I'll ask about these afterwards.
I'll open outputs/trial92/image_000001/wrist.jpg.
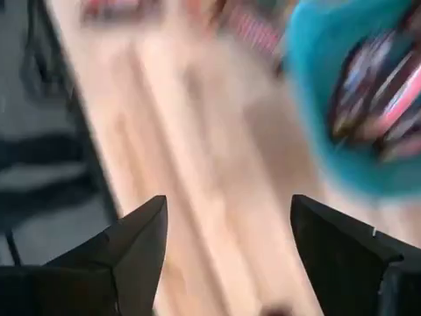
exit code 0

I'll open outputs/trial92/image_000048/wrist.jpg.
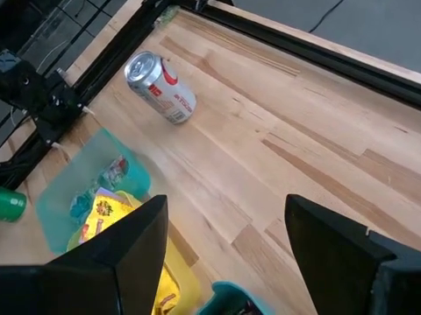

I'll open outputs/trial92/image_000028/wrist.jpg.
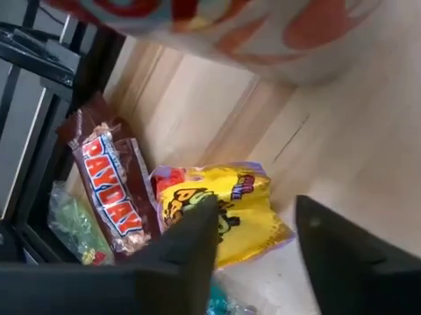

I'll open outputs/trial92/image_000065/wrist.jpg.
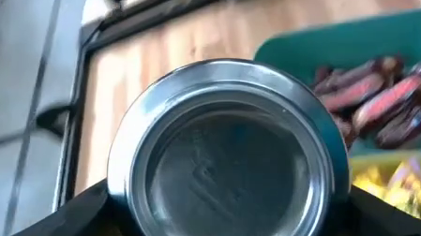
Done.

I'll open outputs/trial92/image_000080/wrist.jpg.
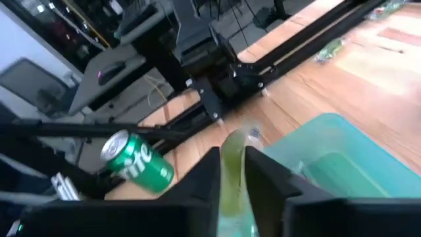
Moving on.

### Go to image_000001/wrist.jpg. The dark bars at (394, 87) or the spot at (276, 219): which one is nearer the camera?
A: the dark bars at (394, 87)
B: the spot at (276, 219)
A

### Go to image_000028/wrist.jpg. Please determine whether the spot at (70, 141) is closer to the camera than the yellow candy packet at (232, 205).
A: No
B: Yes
A

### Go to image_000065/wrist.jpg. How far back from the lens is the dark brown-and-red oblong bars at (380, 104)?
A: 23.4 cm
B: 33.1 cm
B

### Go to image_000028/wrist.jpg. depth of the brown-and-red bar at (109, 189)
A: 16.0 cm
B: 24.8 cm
A

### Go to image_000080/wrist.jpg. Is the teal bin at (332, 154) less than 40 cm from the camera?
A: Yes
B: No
A

